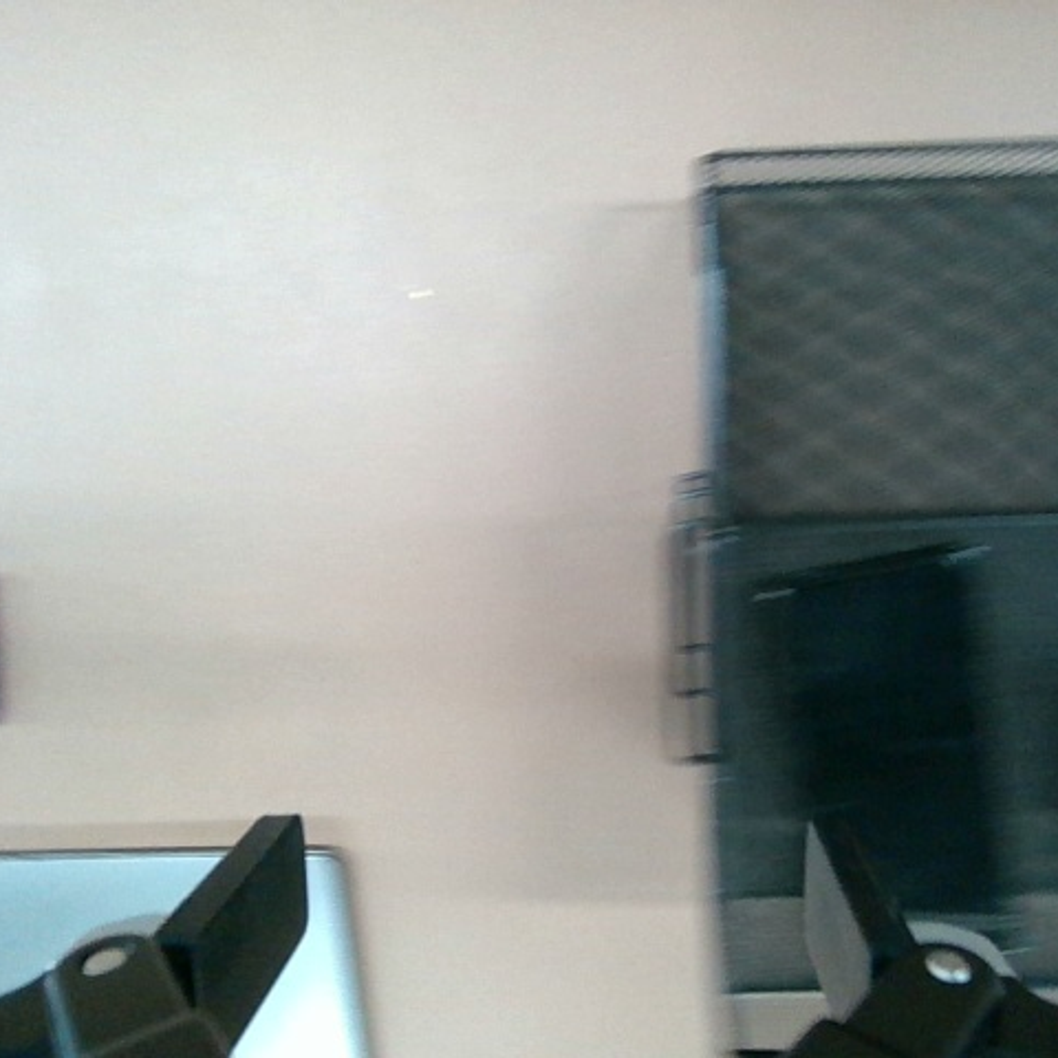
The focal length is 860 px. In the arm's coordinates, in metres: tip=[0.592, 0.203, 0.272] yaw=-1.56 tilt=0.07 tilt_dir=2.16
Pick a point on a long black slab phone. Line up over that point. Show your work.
Long black slab phone: at (869, 728)
Where the gripper would land: (624, 567)
Gap right in the picture ≈ 0.095 m
Gap up in the picture ≈ -0.034 m
Picture right, in the arm's axes = (cos(yaw), sin(yaw)) = (cos(-1.56), sin(-1.56)) = (0.011, -1.000)
Picture up, in the arm's axes = (-sin(yaw), cos(yaw)) = (1.000, 0.011)
Move = gap right * picture right + gap up * picture up = 0.095 * (0.011, -1.000) + (-0.034) * (1.000, 0.011) = (-0.033, -0.095) m
Goal = tip + move = (0.592, 0.203) + (-0.033, -0.095) = (0.559, 0.108) m
Length of the move = sqrt((-0.033)^2 + (-0.095)^2) = 0.101 m
Lined up before the move (within 0.02 m)? 0.101 >= 0.02, so no
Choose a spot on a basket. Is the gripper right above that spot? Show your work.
Basket: at (946, 333)
Where the gripper would land: (624, 567)
Gap right in the picture ≈ 0.155 m
Gap up in the picture ≈ 0.114 m
Picture right, in the arm's axes = (cos(yaw), sin(yaw)) = (cos(-1.56), sin(-1.56)) = (0.011, -1.000)
Picture up, in the arm's axes = (-sin(yaw), cos(yaw)) = (1.000, 0.011)
Move = gap right * picture right + gap up * picture up = 0.155 * (0.011, -1.000) + 0.114 * (1.000, 0.011) = (0.116, -0.154) m
Goal = tip + move = (0.592, 0.203) + (0.116, -0.154) = (0.708, 0.049) m
Length of the move = sqrt(0.116^2 + (-0.154)^2) = 0.193 m
Lined up (within 0.02 m)? 0.193 >= 0.02, so no
